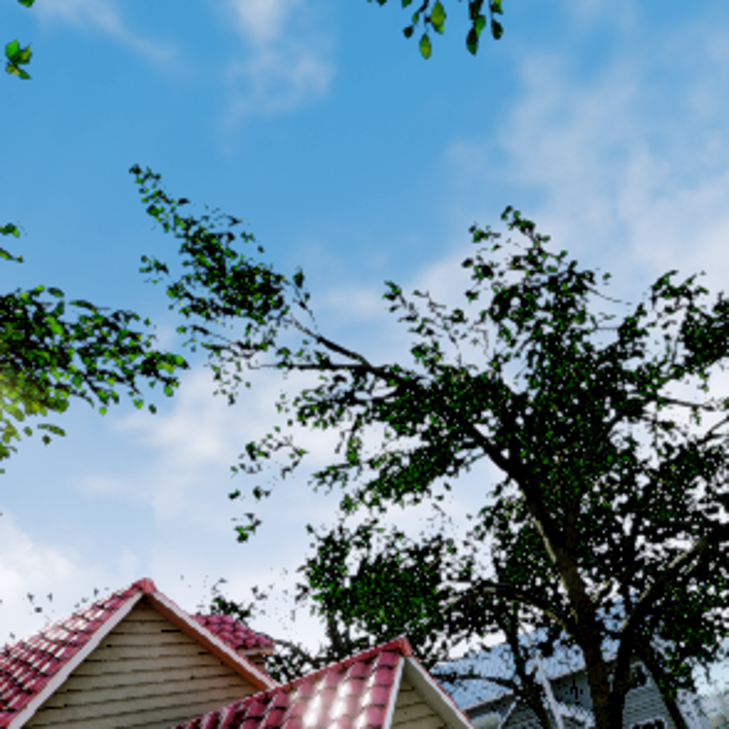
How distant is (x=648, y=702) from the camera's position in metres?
39.1

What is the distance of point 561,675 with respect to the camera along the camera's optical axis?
4133 centimetres

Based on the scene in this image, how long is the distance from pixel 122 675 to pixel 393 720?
5.53 m

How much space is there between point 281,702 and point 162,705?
10.1ft

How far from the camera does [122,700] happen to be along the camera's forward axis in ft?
46.4

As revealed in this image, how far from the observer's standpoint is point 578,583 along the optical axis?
13283 mm

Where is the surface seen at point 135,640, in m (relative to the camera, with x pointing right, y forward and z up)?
(-4.36, 15.11, -5.36)

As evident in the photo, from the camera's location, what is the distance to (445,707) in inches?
511

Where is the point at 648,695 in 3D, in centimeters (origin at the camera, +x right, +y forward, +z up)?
(1535, 3919, -1782)

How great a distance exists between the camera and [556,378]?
11.5 metres

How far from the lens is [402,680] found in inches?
500

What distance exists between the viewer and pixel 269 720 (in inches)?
501

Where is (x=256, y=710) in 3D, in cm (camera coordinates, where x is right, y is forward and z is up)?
(-187, 1330, -605)

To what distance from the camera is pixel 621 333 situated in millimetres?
11709

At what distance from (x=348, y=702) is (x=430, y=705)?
1916 mm
